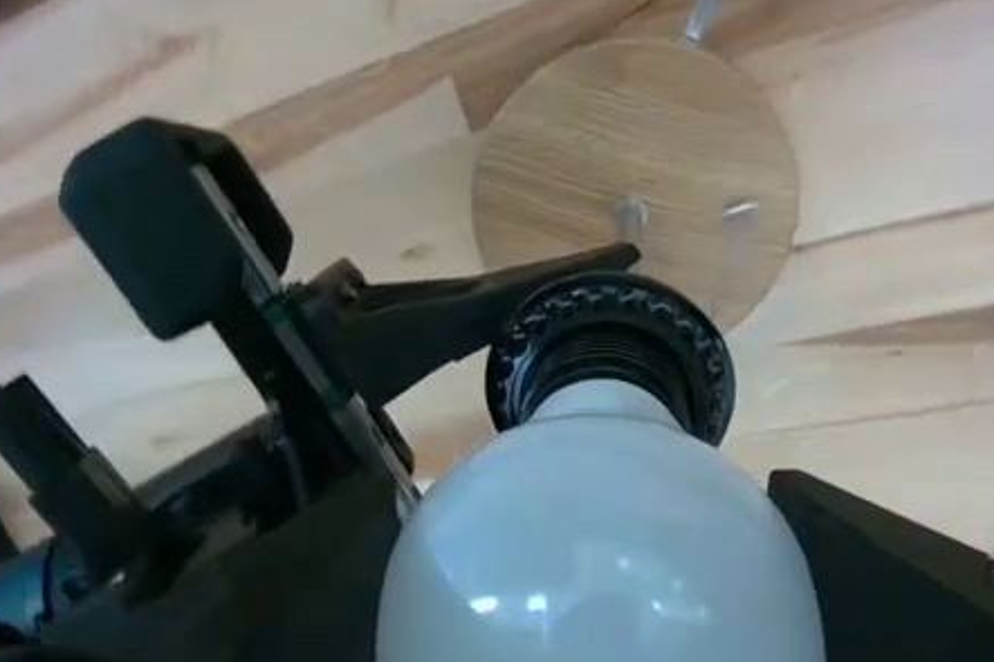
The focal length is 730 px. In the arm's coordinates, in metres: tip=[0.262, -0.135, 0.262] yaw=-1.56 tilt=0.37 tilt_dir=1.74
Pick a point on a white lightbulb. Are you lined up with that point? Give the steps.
White lightbulb: pixel (597, 609)
Going straight down, the gripper lands at: (762, 212)
Error right in the picture ≈ 0.006 m (measured parallel to the ground, though from here the point appears left of the landing spot)
Error up in the picture ≈ 0.006 m (measured parallel to the ground, though from here the point appears below the landing spot)
Picture right, in the arm's axes = (cos(yaw), sin(yaw)) = (cos(-1.56), sin(-1.56)) = (0.011, -1.000)
Picture up, in the arm's axes = (-sin(yaw), cos(yaw)) = (1.000, 0.011)
Move = error right · picture right + error up · picture up = 0.006 · (0.011, -1.000) + 0.006 · (1.000, 0.011) = (0.006, -0.006) m
Target = tip + move = (0.262, -0.135) + (0.006, -0.006) = (0.268, -0.141) m
Length of the move = √(0.006² + (-0.006)²) = 0.008 m
Lined up (within 0.02 m)? 0.008 < 0.02, so yes
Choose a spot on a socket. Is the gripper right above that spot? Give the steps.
Socket: pixel (609, 364)
Going straight down, the gripper lands at: (762, 212)
Error right in the picture ≈ -0.012 m
Error up in the picture ≈ 0.006 m (measured parallel to the ground, though from here the point appears below the landing spot)
Picture right, in the arm's axes = (cos(yaw), sin(yaw)) = (cos(-1.56), sin(-1.56)) = (0.011, -1.000)
Picture up, in the arm's axes = (-sin(yaw), cos(yaw)) = (1.000, 0.011)
Move = error right · picture right + error up · picture up = -0.012 · (0.011, -1.000) + 0.006 · (1.000, 0.011) = (0.006, 0.012) m
Target = tip + move = (0.262, -0.135) + (0.006, 0.012) = (0.268, -0.123) m
Length of the move = √(0.006² + 0.012²) = 0.013 m
Lined up (within 0.02 m)? 0.013 < 0.02, so yes
